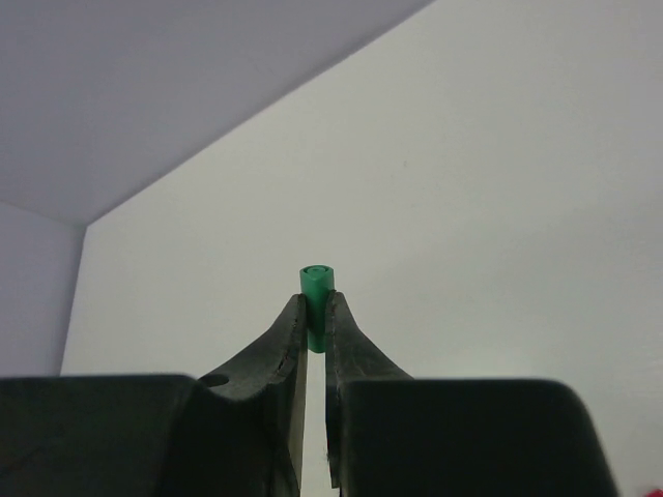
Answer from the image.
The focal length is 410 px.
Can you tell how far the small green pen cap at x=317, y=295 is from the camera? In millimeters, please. 138
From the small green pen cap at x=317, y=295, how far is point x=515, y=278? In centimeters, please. 23.1
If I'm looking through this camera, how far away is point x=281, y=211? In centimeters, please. 49.3
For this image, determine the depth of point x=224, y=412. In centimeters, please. 4.0
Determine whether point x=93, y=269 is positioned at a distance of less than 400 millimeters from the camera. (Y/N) N.
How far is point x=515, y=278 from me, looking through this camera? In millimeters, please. 316
